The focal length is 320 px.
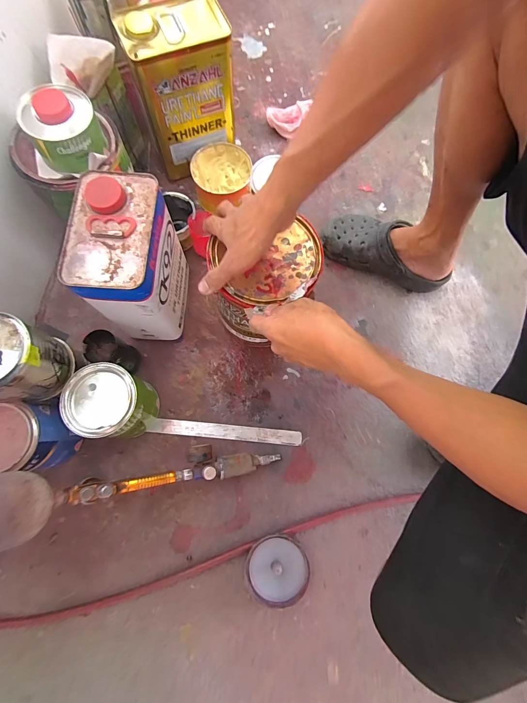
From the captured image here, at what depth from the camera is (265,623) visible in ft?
1.743

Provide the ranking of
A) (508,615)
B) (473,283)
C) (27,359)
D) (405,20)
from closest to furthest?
(405,20), (508,615), (27,359), (473,283)

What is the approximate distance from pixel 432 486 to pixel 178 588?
443mm

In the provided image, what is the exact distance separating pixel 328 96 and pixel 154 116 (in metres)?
0.459

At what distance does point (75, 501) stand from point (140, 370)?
0.234 metres

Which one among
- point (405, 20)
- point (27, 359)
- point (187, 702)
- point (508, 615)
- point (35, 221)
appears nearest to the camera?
point (405, 20)

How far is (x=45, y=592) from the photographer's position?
533mm

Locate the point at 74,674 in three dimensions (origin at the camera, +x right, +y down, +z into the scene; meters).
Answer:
(-0.298, 0.511, 0.513)

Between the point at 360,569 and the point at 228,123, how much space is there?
0.873 m

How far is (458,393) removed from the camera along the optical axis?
11.33 inches

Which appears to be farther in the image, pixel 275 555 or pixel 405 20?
pixel 275 555

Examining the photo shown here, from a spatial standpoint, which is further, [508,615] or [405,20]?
[508,615]

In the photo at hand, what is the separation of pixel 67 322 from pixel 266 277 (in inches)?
17.33

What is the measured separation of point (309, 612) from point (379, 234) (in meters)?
0.676

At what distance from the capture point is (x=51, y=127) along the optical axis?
0.455 metres

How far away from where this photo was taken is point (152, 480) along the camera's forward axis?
0.505m

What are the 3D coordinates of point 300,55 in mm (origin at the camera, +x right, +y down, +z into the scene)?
(96, -765, 840)

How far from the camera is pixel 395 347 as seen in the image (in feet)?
2.149

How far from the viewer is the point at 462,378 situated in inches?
25.32

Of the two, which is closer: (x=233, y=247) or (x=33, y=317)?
(x=233, y=247)

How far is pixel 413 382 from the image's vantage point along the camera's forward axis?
11.66 inches

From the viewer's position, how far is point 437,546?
0.310 meters

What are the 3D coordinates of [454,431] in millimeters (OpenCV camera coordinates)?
(159, 67, 271)
